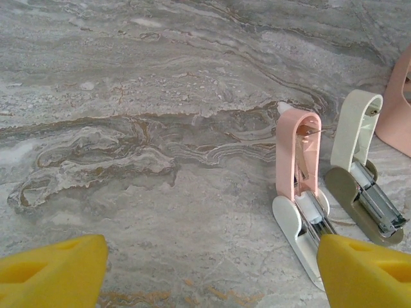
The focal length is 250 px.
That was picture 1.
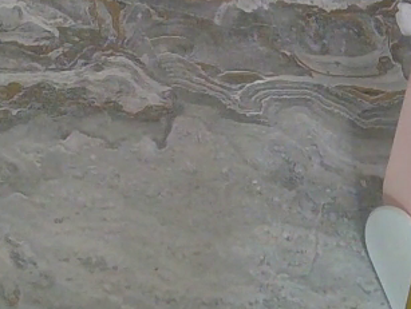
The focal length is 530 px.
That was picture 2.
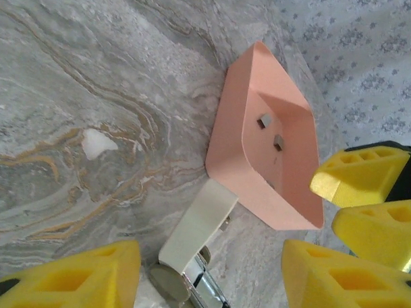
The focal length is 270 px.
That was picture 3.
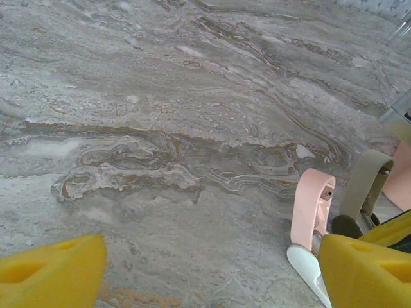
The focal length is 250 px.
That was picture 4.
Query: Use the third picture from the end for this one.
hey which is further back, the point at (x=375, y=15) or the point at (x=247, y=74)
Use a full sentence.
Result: Of the point at (x=375, y=15) and the point at (x=247, y=74), the one with the larger depth is the point at (x=375, y=15).
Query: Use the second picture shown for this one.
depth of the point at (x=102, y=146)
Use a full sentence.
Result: Relative to the camera, the point at (x=102, y=146) sits at a depth of 6.6 inches.
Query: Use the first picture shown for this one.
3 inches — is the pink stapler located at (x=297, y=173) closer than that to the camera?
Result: no
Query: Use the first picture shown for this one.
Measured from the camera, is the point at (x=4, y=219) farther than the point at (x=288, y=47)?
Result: no
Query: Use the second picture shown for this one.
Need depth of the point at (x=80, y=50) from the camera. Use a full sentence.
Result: The camera's distance to the point at (x=80, y=50) comes out to 7.0 inches.
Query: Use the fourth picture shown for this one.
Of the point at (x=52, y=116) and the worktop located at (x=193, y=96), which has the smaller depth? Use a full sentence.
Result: Of the point at (x=52, y=116) and the worktop located at (x=193, y=96), the lower depth value goes to the point at (x=52, y=116).
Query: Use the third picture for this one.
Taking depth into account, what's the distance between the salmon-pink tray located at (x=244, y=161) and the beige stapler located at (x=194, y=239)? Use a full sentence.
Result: A straight line from the salmon-pink tray located at (x=244, y=161) to the beige stapler located at (x=194, y=239) would be 3.3 inches long.
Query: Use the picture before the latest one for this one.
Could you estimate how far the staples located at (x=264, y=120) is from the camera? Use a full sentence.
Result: The staples located at (x=264, y=120) are at a depth of 12.4 inches.
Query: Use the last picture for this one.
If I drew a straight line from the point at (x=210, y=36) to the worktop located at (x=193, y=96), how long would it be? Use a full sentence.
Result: The segment joining the point at (x=210, y=36) and the worktop located at (x=193, y=96) has a length of 5.1 inches.
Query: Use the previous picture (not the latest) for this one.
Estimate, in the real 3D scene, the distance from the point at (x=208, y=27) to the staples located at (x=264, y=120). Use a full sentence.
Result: The distance separating the point at (x=208, y=27) and the staples located at (x=264, y=120) is roughly 5.0 inches.
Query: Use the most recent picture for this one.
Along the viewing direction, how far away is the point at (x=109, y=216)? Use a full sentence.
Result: As far as I can tell, the point at (x=109, y=216) is 6.7 inches from the camera.
